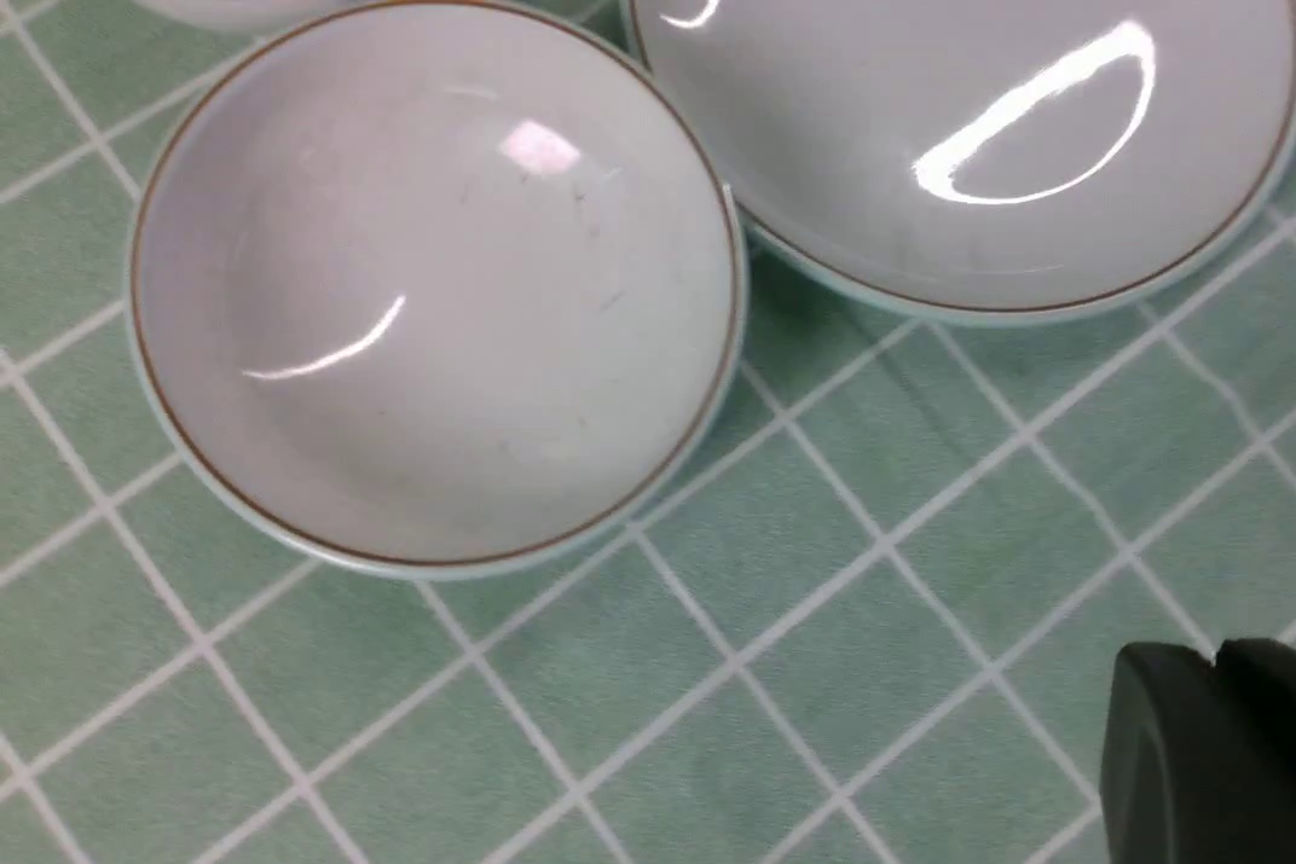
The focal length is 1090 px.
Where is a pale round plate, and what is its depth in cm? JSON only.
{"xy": [438, 264], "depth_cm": 27.3}
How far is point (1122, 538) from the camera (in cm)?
27.9
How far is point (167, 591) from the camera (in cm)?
25.7
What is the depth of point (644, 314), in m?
0.268
